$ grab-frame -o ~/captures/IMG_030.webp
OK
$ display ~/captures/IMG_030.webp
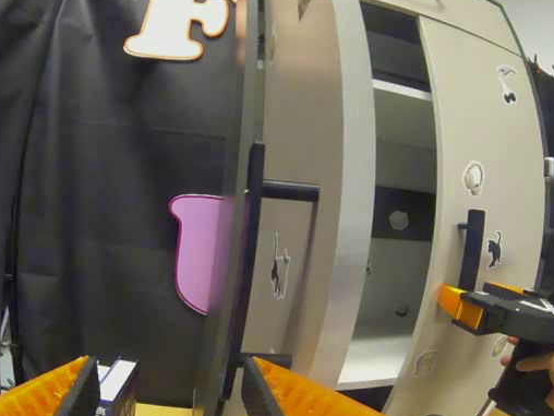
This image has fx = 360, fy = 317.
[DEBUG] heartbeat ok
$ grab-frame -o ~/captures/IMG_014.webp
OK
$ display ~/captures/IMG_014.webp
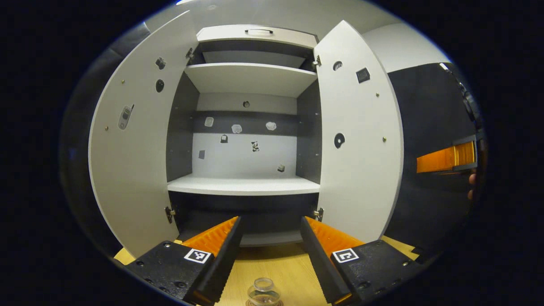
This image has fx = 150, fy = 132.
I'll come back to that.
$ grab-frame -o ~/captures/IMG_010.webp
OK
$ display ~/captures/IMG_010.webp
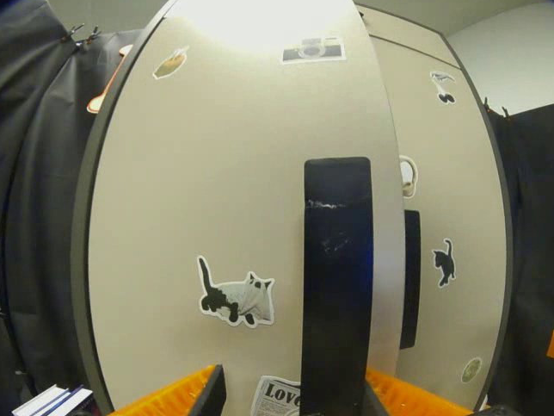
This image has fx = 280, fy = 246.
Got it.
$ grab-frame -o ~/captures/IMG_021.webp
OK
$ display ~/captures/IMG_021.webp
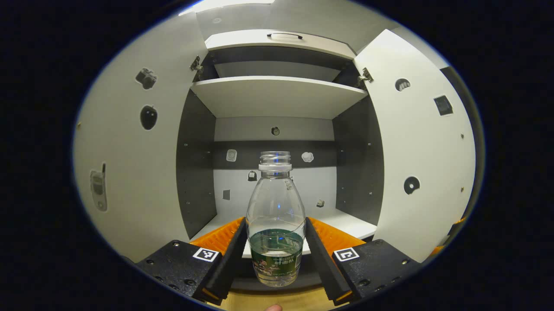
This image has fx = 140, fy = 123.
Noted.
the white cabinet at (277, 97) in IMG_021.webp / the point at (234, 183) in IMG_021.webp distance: 37.7cm
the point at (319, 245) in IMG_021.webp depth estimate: 8.3cm
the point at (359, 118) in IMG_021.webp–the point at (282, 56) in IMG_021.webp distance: 34.8cm
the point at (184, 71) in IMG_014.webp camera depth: 36.9cm
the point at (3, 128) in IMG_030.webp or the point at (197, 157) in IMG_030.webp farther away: The point at (197, 157) in IMG_030.webp
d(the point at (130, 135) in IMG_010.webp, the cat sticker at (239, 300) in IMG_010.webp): 16.5cm
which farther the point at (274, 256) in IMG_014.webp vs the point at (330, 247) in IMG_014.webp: The point at (274, 256) in IMG_014.webp
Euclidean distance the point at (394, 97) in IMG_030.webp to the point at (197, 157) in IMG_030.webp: 42.8cm
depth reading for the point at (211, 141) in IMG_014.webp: 62.5cm
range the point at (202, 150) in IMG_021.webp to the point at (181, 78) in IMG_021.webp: 26.0cm
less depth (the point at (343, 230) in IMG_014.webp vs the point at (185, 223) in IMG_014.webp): The point at (343, 230) in IMG_014.webp
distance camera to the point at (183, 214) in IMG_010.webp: 16.4cm
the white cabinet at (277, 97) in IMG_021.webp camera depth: 38.0cm
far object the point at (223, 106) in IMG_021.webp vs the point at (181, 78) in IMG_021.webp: The point at (223, 106) in IMG_021.webp
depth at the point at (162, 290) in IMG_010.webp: 15.5cm
